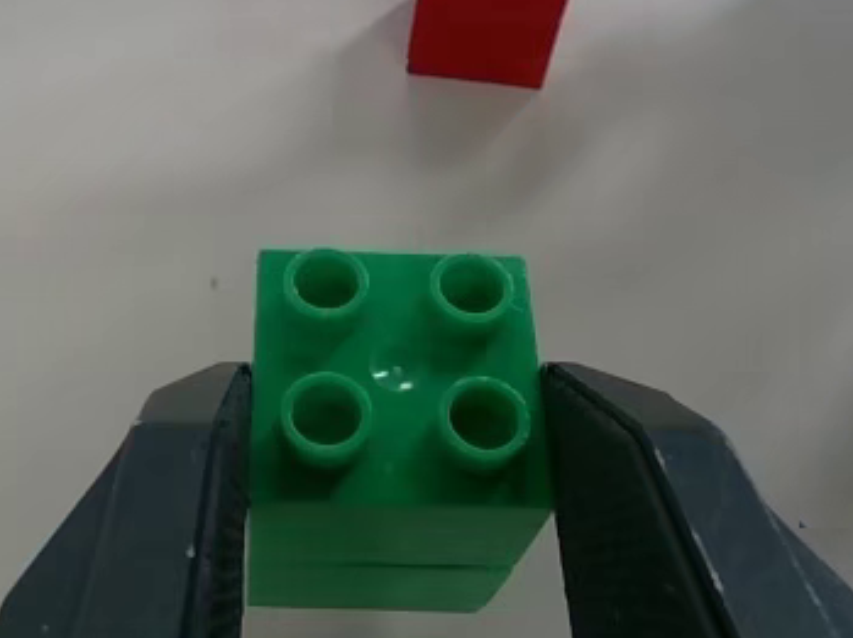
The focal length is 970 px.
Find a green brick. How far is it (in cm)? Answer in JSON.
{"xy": [409, 455], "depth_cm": 9.6}
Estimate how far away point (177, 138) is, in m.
0.202
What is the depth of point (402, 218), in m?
0.190
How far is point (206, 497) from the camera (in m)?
0.072
